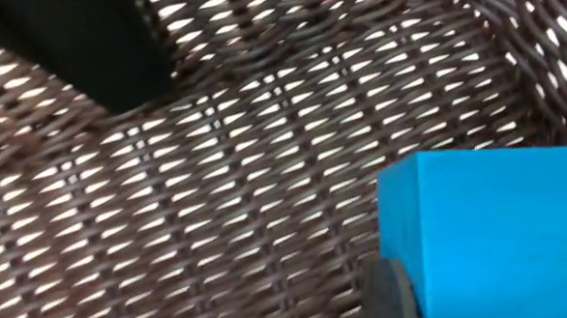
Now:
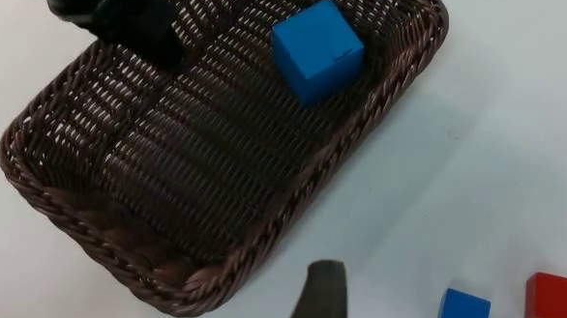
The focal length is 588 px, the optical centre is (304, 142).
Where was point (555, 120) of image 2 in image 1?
out of view
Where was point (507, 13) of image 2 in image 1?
out of view
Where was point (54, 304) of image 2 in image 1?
out of view
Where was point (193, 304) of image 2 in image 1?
out of view
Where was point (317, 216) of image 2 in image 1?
out of view
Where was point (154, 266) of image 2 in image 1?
out of view
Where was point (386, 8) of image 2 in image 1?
out of view
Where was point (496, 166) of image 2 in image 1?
out of view
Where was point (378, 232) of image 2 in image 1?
out of view
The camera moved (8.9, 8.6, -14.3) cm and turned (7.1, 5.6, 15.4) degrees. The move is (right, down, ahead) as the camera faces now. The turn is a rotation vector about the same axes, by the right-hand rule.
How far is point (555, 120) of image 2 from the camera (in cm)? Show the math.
Match in image 1: out of view, so can't triangulate
Estimated depth ≈ 47.4 cm
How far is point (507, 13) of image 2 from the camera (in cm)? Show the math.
Match in image 1: out of view, so can't triangulate
Estimated depth ≈ 52.1 cm
